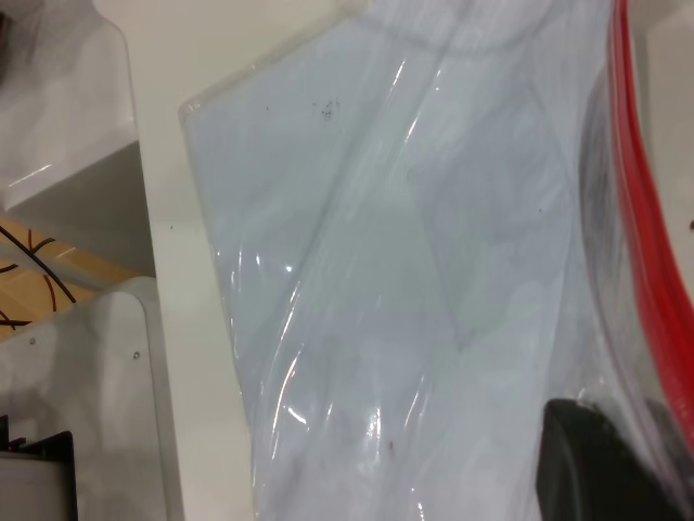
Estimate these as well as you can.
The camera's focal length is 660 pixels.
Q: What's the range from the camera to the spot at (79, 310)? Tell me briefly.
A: It's roughly 76.3 cm from the lens.
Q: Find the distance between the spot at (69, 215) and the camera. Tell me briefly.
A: The camera is 83.7 cm from the spot at (69, 215).
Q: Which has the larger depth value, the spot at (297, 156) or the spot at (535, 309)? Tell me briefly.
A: The spot at (297, 156) lies farther out.
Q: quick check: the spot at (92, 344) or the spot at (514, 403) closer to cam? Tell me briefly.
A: The spot at (514, 403).
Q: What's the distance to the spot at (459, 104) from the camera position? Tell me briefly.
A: I'd estimate 30.8 cm.
